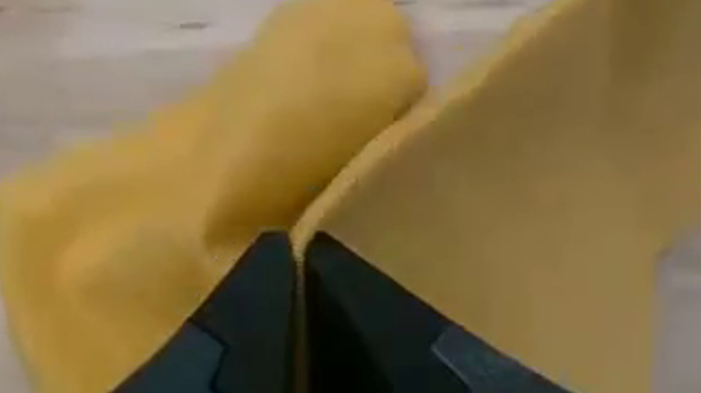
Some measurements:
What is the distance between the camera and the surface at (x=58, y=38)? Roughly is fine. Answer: 348 mm
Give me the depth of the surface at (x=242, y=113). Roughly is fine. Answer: 270 mm
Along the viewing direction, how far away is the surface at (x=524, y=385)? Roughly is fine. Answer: 67 mm
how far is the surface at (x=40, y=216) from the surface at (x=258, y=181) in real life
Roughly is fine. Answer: 101 mm
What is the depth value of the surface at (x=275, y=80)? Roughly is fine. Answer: 269 mm
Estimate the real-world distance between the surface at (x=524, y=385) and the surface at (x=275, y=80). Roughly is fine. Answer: 215 mm
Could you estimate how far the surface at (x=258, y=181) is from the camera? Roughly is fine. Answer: 255 mm
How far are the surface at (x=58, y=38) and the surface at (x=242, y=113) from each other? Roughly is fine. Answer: 145 mm
